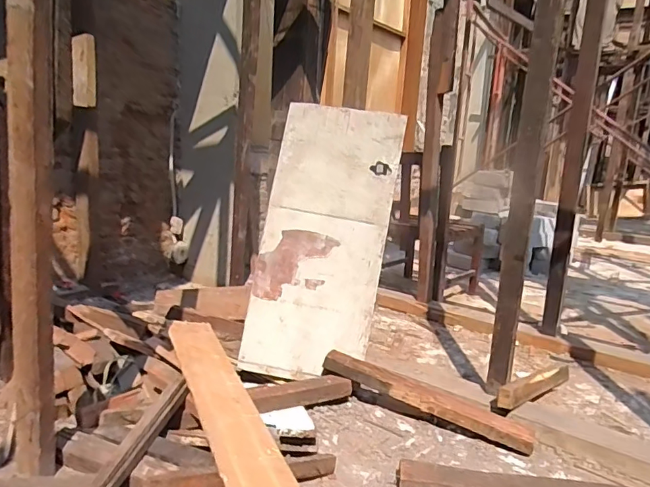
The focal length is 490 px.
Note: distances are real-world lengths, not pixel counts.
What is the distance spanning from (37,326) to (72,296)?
143.0 centimetres

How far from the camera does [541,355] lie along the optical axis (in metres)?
1.97

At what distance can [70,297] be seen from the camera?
7.484 feet

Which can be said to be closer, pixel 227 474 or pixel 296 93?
pixel 227 474

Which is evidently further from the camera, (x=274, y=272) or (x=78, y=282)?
(x=78, y=282)

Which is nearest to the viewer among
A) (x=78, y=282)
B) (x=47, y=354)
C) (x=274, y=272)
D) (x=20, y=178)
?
(x=20, y=178)

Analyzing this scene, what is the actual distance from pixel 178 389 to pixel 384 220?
810 millimetres

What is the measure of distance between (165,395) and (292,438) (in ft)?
1.13

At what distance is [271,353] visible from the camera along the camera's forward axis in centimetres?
158.0

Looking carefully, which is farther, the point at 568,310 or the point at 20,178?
the point at 568,310

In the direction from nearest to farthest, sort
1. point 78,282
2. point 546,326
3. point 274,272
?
point 274,272 → point 546,326 → point 78,282

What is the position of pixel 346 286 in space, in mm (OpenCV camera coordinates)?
(71, 143, 1602)

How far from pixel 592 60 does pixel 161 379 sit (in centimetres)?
187.7

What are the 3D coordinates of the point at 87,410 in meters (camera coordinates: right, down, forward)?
(-0.671, 0.474, 1.371)

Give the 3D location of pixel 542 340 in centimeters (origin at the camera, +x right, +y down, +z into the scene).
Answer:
(89.9, 40.1, 200.3)

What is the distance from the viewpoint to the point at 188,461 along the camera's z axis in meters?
1.11

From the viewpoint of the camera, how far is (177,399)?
1258mm

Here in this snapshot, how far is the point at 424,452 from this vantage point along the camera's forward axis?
1304 mm

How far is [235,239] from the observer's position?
2.06 m

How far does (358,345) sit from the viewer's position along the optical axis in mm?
1580

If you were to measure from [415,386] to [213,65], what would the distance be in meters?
1.79

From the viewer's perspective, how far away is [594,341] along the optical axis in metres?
2.10

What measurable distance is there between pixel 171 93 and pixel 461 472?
221.5 centimetres
